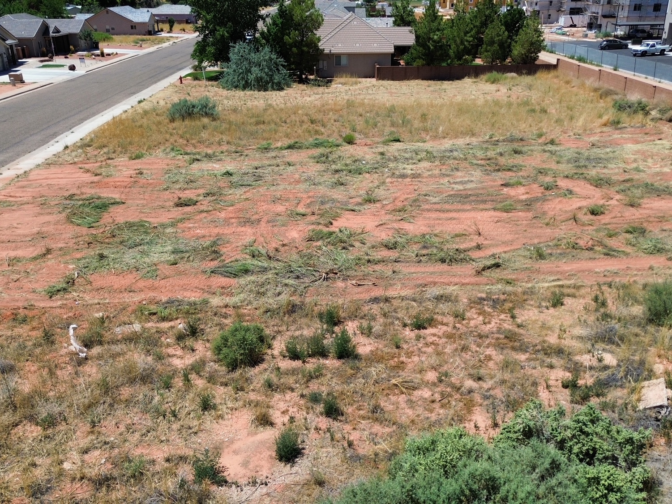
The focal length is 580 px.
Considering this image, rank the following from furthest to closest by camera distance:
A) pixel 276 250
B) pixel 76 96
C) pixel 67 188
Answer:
pixel 76 96 > pixel 67 188 > pixel 276 250

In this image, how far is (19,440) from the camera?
9.09 meters

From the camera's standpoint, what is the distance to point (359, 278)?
1440 cm

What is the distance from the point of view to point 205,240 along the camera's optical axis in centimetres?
1665

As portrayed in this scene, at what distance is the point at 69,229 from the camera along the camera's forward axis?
17751 mm

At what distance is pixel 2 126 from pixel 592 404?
3538 cm

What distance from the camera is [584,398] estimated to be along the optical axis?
9565 mm

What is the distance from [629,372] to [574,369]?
95 cm

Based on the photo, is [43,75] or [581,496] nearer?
[581,496]

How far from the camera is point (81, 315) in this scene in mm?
13037

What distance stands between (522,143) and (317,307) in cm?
1719

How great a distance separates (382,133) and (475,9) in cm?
3389

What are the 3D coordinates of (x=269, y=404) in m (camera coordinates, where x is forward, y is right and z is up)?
(9.84, -1.12, -2.59)

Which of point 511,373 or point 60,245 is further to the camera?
point 60,245

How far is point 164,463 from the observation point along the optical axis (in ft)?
28.1

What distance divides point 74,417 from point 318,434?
13.3ft

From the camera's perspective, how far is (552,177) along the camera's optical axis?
21078 mm

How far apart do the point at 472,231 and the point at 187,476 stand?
36.8ft

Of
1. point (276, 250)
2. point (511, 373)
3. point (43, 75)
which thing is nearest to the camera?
point (511, 373)

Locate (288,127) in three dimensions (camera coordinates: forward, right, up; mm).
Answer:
(30217, -2496, 6502)

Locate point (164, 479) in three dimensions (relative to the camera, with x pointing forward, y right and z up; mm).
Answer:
(8184, -2419, -3208)

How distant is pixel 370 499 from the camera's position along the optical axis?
6.50m

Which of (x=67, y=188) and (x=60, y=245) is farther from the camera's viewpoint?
(x=67, y=188)
